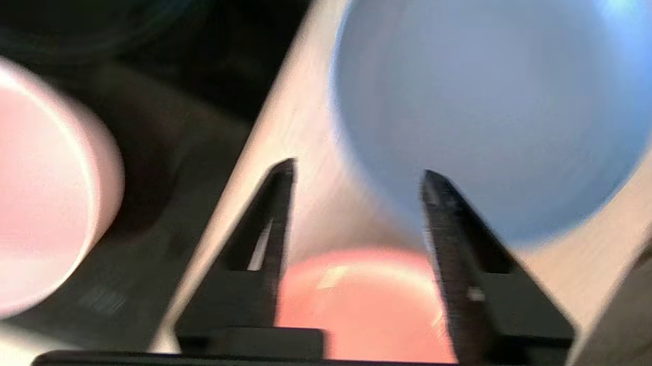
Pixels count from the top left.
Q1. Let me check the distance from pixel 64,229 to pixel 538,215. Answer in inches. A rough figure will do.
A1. 12

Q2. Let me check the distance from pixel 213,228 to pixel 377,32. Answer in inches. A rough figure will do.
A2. 6

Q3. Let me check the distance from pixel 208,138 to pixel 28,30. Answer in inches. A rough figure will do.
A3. 5

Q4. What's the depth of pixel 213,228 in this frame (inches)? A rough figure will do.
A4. 9

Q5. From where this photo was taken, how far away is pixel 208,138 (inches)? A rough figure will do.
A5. 8

